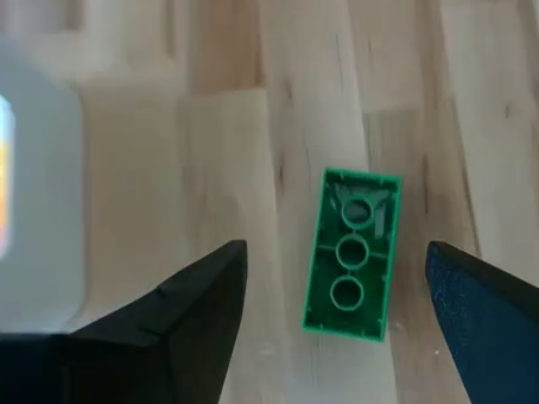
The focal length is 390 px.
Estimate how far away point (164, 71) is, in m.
0.192
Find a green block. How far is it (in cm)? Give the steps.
Location: (360, 197)
Edge pixels: (342, 334), (364, 172)
Size in the image = √((364 − 342)² + (334 − 172)²) = 163 px
True size ≈ 6.4 cm
Distance = focal length × true size / size in the image = 390 × 6.4 / 163 = 15.3 cm
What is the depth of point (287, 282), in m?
0.173
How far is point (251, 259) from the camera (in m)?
0.176
